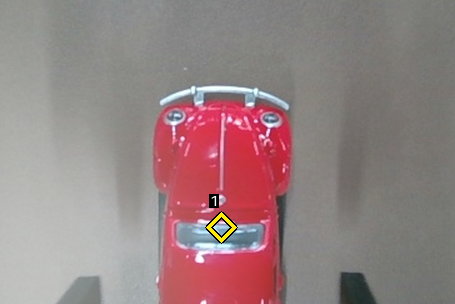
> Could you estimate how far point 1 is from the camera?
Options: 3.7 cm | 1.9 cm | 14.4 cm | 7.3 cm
14.4 cm
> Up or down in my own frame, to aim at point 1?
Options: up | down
up
